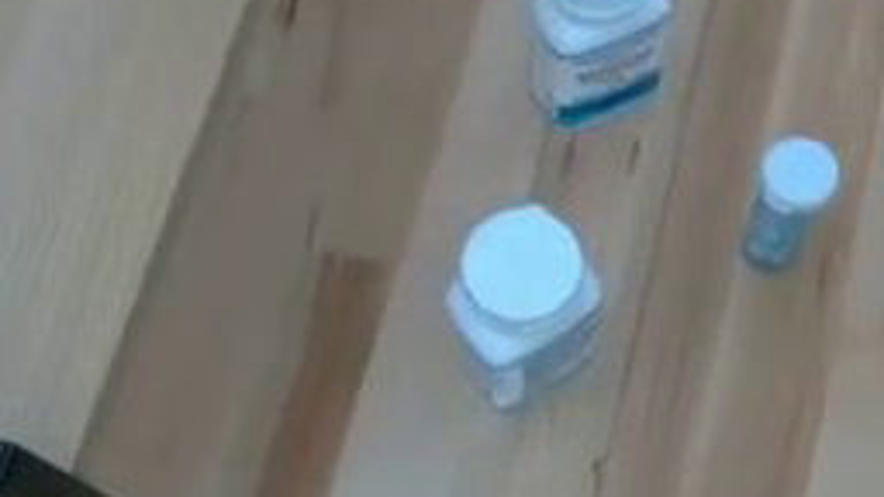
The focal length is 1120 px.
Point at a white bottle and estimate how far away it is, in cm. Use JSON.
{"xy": [523, 301], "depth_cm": 35.9}
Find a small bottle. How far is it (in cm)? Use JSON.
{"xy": [602, 5], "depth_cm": 39.6}
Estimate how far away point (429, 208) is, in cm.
46.2
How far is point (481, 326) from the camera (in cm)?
37.3
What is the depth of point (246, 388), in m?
0.443
